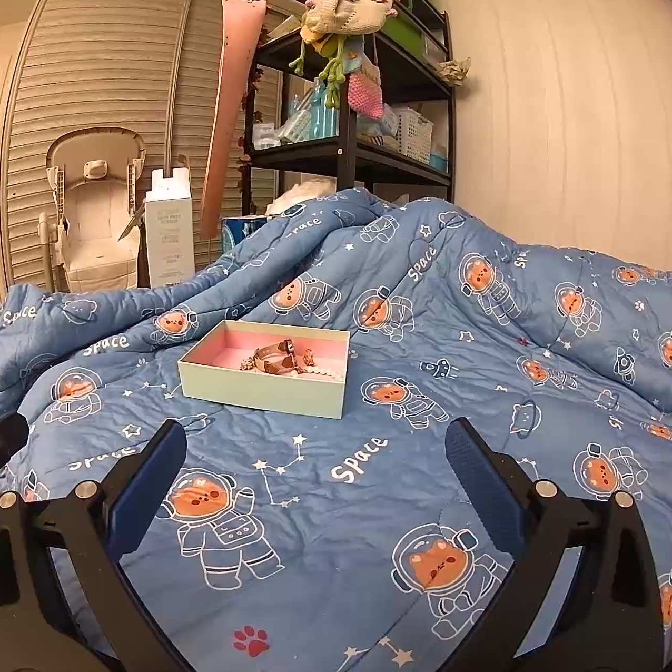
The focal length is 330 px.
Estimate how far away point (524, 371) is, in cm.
43.6
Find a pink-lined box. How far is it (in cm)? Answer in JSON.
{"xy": [210, 376], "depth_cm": 36.1}
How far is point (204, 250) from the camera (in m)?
1.587
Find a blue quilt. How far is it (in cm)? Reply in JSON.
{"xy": [334, 544], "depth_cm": 20.1}
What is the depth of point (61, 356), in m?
0.368
